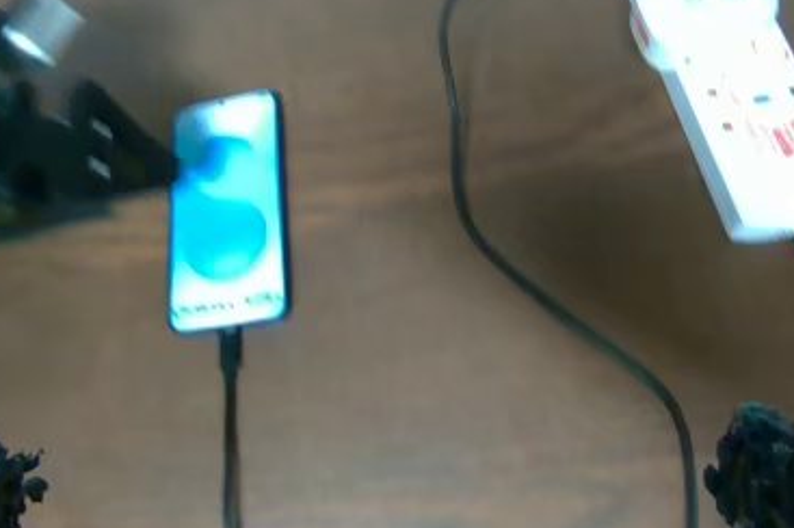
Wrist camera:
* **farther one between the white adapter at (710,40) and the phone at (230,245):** the phone
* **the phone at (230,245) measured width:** 75 millimetres
